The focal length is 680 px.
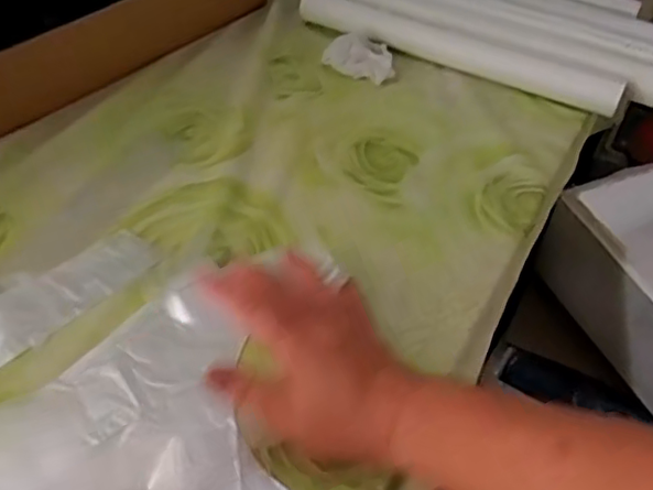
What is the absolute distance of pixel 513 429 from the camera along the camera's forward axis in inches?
13.66

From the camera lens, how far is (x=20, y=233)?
22.16 inches

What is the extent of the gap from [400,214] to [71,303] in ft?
0.90

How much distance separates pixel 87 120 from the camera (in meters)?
0.66

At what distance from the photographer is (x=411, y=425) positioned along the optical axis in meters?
0.38

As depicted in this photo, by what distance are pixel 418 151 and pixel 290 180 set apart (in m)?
0.12

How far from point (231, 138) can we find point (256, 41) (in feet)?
0.54

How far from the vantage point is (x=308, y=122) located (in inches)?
25.68

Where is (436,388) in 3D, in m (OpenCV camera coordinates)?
(0.063, 0.082, 0.384)

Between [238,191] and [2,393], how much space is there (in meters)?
0.24

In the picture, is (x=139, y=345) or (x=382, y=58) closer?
(x=139, y=345)

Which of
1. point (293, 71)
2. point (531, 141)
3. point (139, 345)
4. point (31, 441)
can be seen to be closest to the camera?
point (31, 441)

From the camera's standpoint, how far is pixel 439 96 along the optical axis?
0.69 metres

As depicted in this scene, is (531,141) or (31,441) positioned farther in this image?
(531,141)

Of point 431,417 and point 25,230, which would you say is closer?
point 431,417

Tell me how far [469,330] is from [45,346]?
0.31 metres

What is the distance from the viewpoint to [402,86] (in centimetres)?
69.7

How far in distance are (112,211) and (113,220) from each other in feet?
0.03

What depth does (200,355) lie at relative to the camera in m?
0.48

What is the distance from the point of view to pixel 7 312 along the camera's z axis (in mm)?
504

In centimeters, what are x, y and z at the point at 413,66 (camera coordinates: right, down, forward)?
(9.3, -19.0, 72.2)

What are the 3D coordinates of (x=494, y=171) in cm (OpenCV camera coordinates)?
(15.2, -6.6, 60.6)

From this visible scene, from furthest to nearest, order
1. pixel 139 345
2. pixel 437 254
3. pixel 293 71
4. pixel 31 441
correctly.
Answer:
1. pixel 293 71
2. pixel 437 254
3. pixel 139 345
4. pixel 31 441
